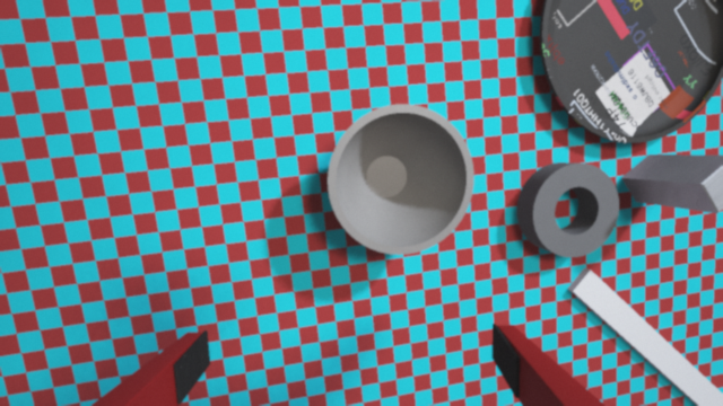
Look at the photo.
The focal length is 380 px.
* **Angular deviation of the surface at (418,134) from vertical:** 30°
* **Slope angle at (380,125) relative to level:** 64°
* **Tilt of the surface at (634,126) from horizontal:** 24°
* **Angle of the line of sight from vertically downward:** 12°
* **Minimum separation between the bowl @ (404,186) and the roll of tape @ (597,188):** 5.8 cm
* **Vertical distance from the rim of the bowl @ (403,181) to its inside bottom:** 3.9 cm
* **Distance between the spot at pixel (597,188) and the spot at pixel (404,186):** 12.7 cm
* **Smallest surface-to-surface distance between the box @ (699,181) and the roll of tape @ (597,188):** 2.1 cm
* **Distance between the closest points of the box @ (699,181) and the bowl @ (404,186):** 13.2 cm
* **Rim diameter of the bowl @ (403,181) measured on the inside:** 7.3 cm
